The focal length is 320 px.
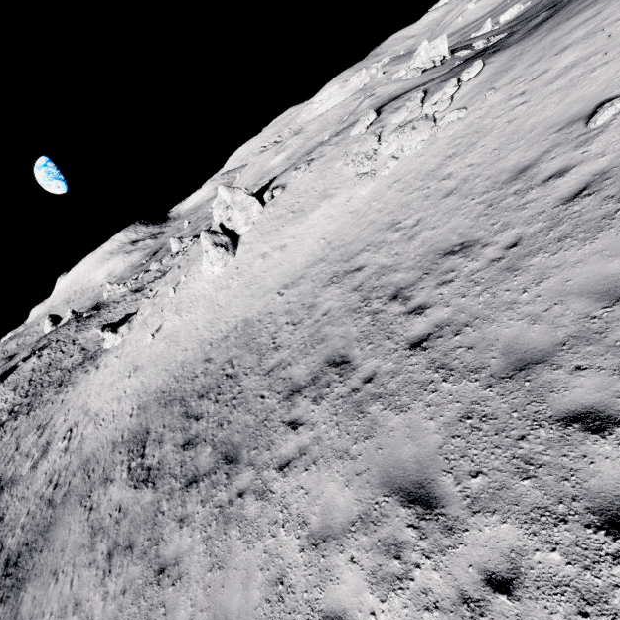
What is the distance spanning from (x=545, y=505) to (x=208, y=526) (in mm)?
7333

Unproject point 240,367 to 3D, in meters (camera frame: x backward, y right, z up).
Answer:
(-12.89, -2.81, -2.31)

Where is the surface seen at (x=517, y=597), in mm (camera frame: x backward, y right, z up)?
(-3236, 2081, -2893)

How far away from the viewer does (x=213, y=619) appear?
5.89 m

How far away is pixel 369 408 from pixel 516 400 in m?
2.80

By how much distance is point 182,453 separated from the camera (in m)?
11.3

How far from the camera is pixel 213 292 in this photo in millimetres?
20745

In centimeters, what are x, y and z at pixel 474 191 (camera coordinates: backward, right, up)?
(-912, 471, 341)

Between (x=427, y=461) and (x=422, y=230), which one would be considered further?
(x=422, y=230)

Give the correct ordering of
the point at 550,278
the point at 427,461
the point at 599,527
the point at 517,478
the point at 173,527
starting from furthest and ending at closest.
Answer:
the point at 173,527, the point at 550,278, the point at 427,461, the point at 517,478, the point at 599,527

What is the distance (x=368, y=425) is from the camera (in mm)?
6309

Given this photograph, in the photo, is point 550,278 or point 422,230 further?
point 422,230

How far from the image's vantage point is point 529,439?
4.07 meters

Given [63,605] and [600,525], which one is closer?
[600,525]

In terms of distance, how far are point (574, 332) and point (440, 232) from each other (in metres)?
5.23

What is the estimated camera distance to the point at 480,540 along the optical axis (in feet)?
12.3

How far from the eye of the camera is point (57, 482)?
1650cm

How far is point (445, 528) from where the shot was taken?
4093mm

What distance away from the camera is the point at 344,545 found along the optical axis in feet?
16.4

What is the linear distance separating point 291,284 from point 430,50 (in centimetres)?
3111

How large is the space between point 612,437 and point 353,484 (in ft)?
12.1

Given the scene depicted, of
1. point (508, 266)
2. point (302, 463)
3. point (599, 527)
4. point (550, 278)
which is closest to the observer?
point (599, 527)

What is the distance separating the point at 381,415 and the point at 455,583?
2.79m
